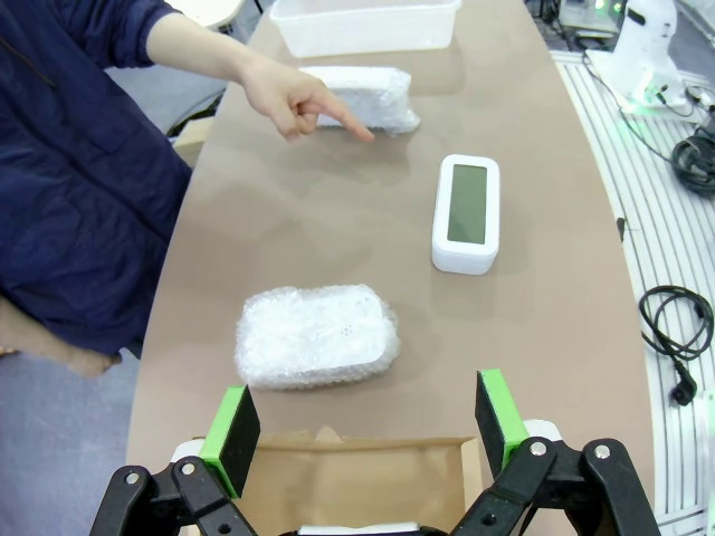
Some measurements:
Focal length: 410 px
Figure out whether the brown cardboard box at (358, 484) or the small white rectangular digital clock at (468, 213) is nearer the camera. The brown cardboard box.
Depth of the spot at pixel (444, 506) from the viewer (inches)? 13.3 in.
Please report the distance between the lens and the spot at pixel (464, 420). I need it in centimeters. 37.8 cm.
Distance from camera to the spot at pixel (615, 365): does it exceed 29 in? No.
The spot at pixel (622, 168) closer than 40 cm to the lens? No.
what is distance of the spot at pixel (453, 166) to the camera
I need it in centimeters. 46.0 cm.
